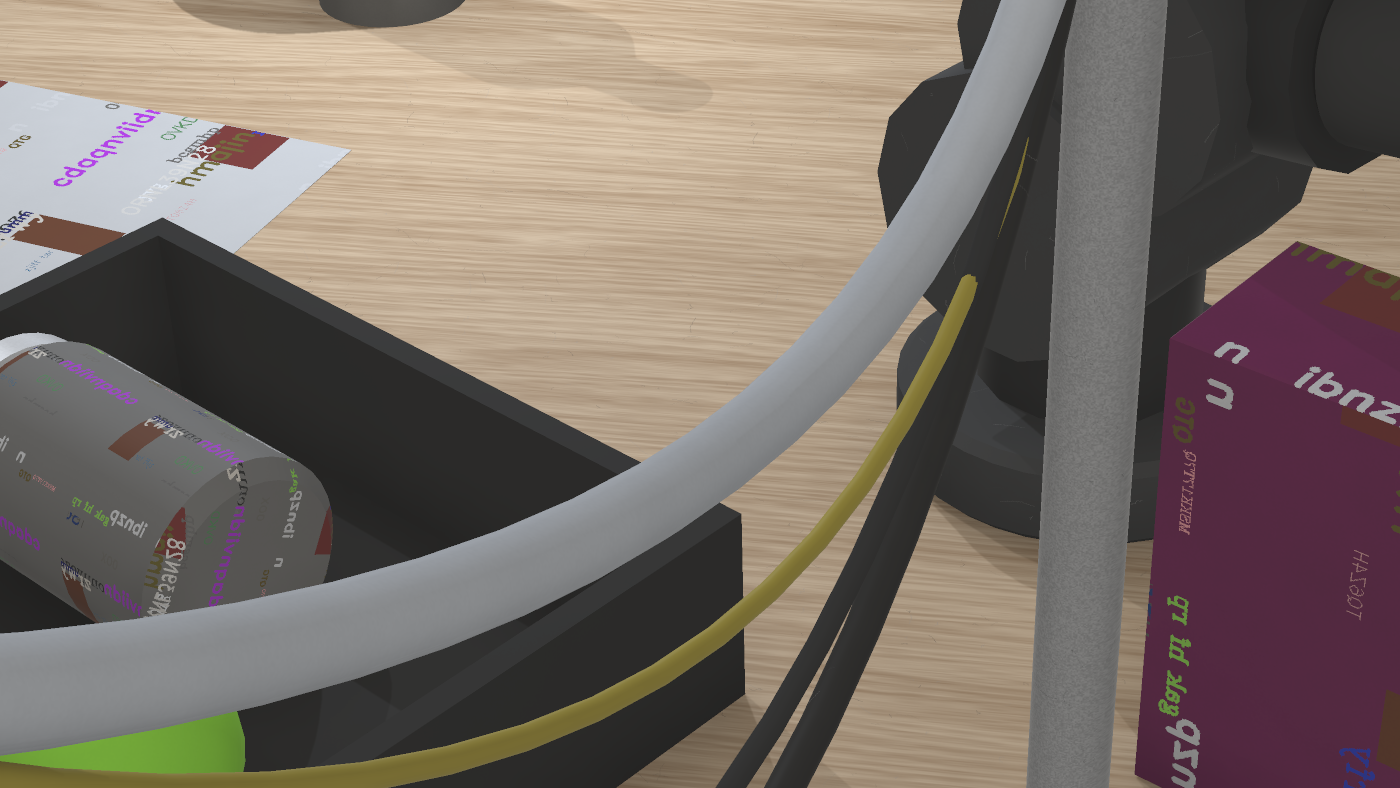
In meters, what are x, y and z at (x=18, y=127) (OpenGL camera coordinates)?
(-0.319, 0.125, -1.288)

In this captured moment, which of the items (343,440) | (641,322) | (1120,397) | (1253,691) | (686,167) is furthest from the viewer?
(686,167)

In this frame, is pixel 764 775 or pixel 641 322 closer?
pixel 764 775

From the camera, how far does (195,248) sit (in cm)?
103.9

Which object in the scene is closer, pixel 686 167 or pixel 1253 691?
pixel 1253 691

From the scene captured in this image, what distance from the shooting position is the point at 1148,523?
98.6 cm

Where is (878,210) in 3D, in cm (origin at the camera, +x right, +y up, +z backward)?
(7.8, 8.0, -120.2)

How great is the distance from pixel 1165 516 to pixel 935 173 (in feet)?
1.06

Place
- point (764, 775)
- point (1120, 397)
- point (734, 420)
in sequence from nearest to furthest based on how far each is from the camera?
point (734, 420)
point (1120, 397)
point (764, 775)

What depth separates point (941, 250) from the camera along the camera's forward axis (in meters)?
0.52

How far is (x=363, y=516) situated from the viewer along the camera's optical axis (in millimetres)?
1015

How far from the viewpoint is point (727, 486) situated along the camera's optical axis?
44.4 centimetres

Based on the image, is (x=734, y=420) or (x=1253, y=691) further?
(x=1253, y=691)

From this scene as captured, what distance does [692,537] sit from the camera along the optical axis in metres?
0.88

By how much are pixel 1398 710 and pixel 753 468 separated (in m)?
0.41

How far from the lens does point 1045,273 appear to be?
3.089 ft

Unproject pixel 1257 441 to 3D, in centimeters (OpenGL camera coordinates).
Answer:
(16.1, -1.4, -79.2)

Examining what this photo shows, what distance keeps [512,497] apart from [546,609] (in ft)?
0.14

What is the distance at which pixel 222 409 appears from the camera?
1071 millimetres

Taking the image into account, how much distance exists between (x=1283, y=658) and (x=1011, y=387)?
0.21 m

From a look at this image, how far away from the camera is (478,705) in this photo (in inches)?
32.25

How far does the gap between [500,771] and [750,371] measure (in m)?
0.30

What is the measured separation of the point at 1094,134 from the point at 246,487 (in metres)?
0.38
